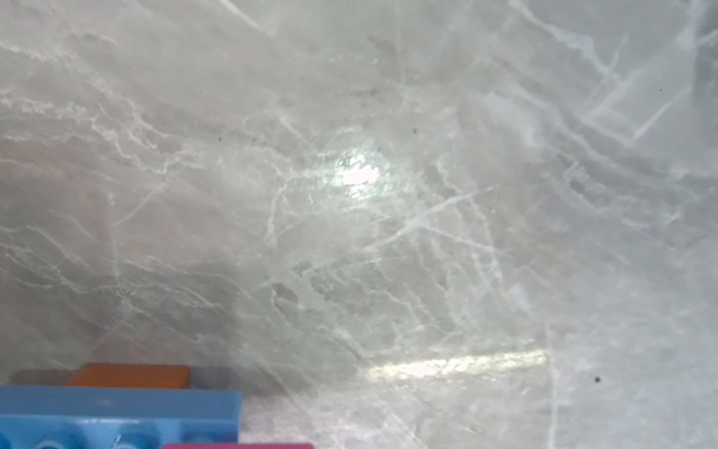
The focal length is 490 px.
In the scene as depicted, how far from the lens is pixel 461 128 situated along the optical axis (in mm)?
148

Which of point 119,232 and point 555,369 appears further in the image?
point 555,369

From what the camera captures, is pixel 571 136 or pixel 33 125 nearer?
pixel 33 125

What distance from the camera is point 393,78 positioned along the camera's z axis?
0.145 meters

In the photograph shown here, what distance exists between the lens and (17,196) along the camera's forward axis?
4.93 inches

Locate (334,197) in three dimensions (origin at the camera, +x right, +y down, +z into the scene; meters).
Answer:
(-0.008, -0.007, 0.142)

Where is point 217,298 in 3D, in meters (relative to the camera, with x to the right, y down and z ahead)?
(-0.041, 0.020, 0.136)

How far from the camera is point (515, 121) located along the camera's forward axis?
0.151m

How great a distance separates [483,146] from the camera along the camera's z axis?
149 millimetres

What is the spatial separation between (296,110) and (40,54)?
7.4 cm

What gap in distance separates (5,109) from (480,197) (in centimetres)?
13.6

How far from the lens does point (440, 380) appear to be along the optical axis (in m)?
0.148

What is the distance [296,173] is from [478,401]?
81 millimetres

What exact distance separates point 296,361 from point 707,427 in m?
0.117

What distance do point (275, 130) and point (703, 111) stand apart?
113 millimetres

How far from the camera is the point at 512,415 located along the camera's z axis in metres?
0.152

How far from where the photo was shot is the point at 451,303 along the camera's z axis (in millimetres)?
148

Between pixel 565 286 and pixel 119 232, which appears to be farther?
pixel 565 286

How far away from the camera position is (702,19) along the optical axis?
15.9 centimetres

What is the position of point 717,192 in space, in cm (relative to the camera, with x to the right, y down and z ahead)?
(9.3, -0.6, 16.1)

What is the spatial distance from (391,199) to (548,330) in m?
0.057
